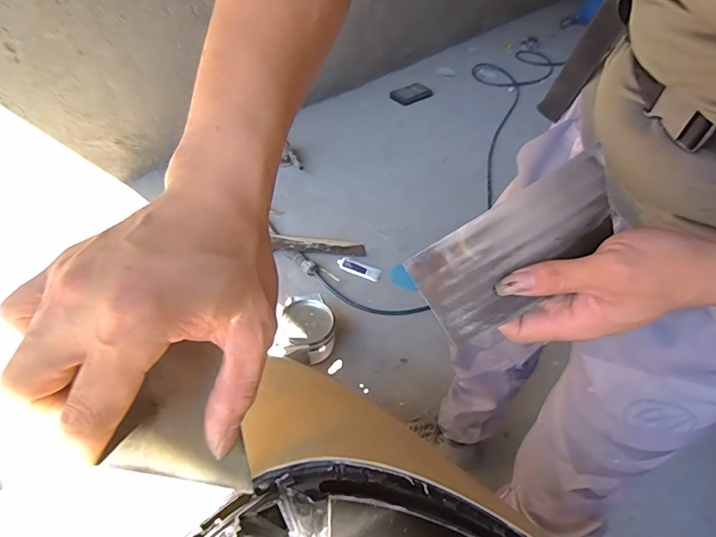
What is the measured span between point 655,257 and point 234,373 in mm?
237

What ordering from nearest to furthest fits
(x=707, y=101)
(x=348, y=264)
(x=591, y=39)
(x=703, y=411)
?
(x=707, y=101) < (x=703, y=411) < (x=591, y=39) < (x=348, y=264)

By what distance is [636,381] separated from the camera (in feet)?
1.352

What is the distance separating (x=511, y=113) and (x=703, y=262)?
7.065 feet

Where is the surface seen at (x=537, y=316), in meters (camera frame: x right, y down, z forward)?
(0.122, 0.032, 0.289)

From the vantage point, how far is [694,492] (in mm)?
921

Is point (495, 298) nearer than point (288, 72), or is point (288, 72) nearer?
point (288, 72)

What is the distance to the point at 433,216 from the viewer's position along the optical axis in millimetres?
1576

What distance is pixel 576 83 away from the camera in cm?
47.0

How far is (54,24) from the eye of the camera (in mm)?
1143

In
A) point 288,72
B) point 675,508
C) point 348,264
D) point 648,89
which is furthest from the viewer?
point 348,264

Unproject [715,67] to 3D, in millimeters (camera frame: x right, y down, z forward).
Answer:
(228, -128, 271)

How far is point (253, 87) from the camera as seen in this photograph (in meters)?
0.232

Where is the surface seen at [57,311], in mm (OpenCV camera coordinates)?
(-119, 17, 168)

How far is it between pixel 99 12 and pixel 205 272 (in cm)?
141.6

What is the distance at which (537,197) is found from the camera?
0.280 m

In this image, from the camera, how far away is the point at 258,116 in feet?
0.750

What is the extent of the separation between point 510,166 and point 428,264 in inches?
65.80

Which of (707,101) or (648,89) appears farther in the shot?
(648,89)

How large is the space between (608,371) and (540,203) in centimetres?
26.0

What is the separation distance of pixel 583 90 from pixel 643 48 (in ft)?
0.547

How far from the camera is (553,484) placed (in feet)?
1.688

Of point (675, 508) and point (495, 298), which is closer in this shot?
point (495, 298)
